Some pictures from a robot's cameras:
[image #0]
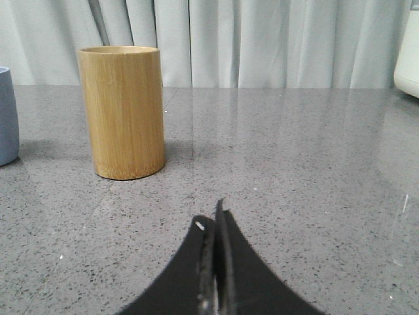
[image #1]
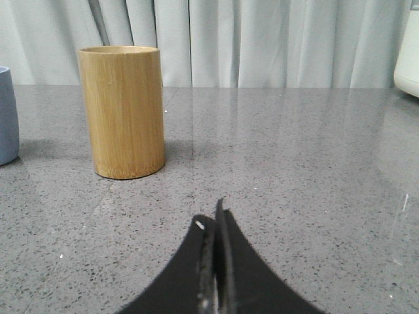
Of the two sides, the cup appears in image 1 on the left.
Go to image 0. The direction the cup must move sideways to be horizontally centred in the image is right.
